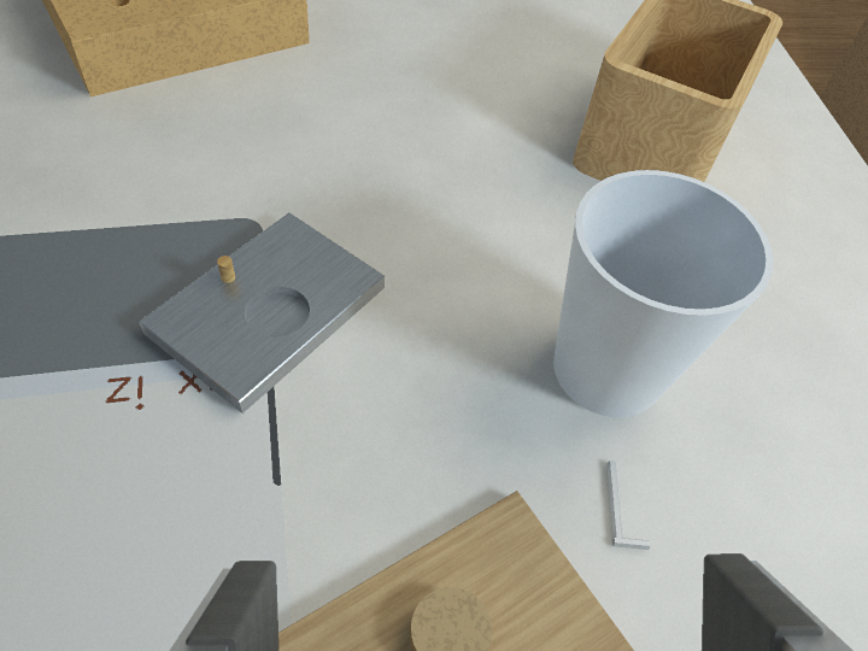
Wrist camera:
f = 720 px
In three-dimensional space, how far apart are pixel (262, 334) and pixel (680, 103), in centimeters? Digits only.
27.1
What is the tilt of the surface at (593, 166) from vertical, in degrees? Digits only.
0
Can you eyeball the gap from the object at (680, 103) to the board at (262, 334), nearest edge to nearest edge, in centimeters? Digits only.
16.9
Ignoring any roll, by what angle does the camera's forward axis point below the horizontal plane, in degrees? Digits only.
53
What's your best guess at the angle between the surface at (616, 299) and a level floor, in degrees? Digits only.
83
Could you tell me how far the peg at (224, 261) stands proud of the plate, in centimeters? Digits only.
1.3
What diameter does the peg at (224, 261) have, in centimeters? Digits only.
0.8
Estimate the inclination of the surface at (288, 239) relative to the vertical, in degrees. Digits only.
90
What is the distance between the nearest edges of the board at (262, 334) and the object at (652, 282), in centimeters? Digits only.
10.0
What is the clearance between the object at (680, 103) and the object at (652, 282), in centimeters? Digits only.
10.1
